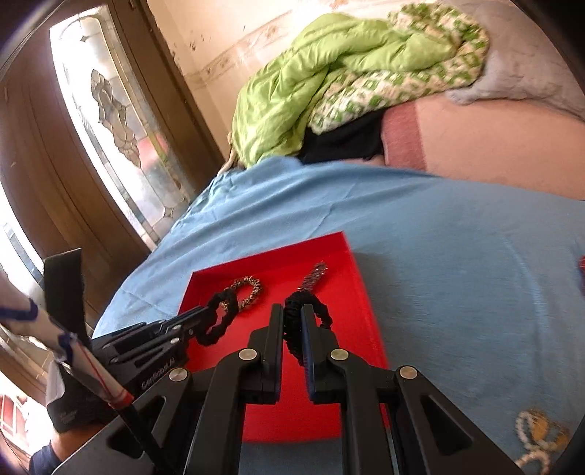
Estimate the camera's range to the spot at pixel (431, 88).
31.0 cm
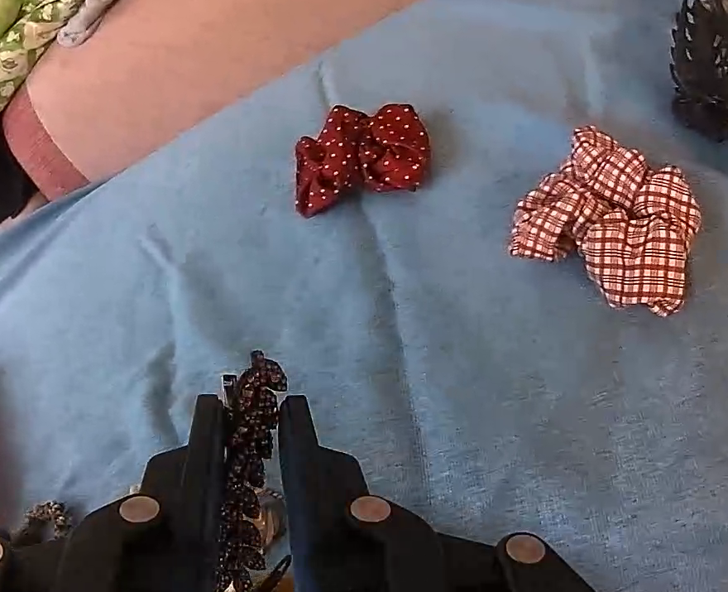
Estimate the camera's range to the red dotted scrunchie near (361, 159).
28.4 cm
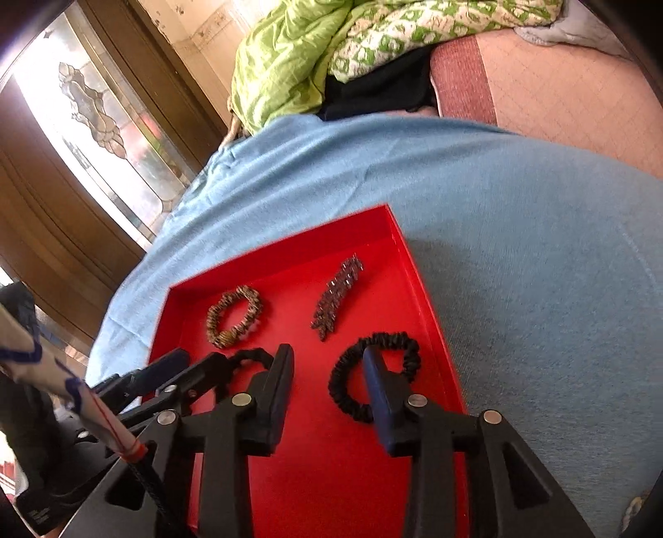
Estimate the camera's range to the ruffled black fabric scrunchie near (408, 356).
13.6 cm
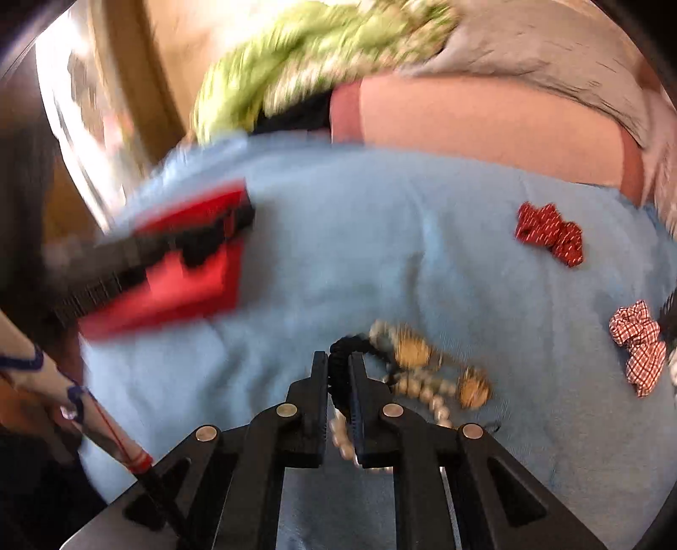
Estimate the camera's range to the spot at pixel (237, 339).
20.8 cm
